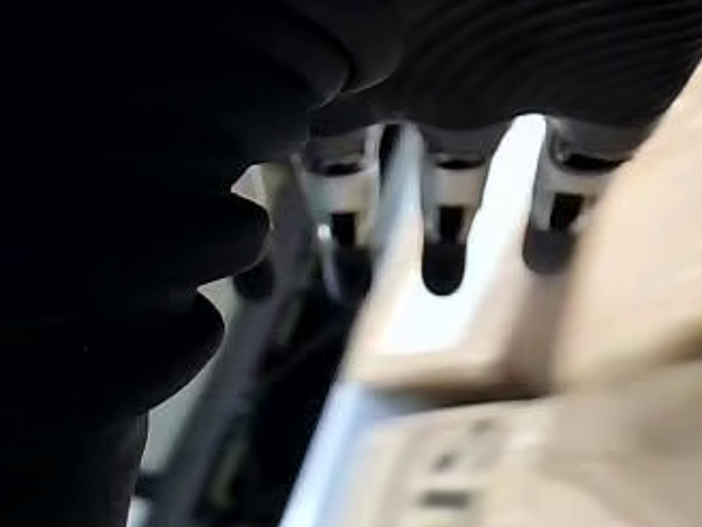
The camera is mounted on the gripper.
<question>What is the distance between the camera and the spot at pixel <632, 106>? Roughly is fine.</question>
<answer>0.10 m</answer>
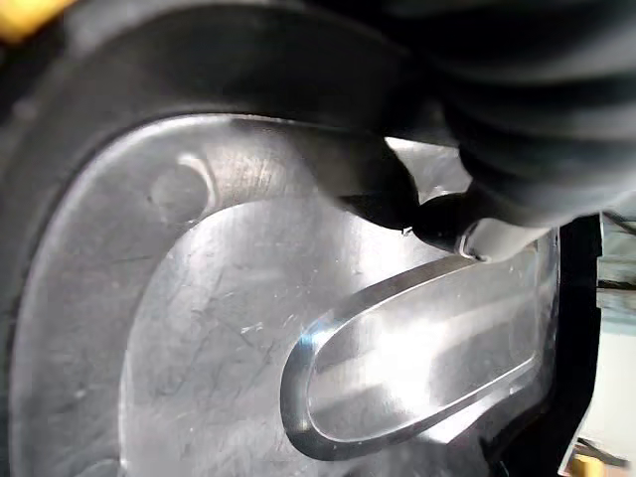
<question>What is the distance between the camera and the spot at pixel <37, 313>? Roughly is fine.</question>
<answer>0.08 m</answer>
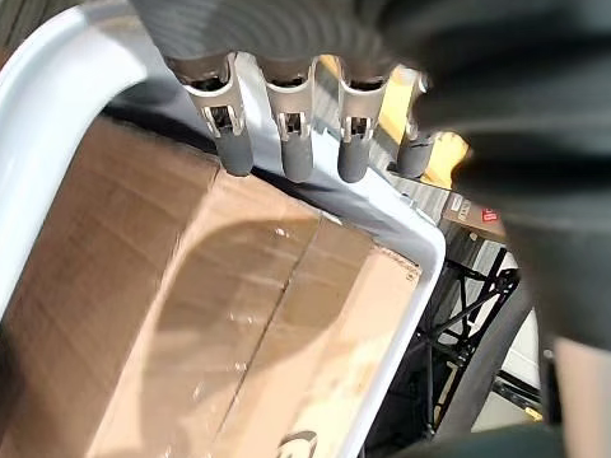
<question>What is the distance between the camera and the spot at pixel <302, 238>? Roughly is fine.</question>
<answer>0.21 m</answer>
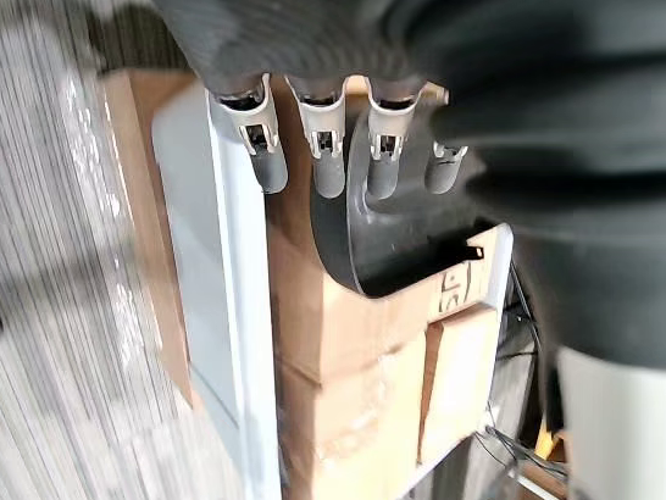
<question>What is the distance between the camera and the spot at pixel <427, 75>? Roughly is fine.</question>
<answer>0.07 m</answer>
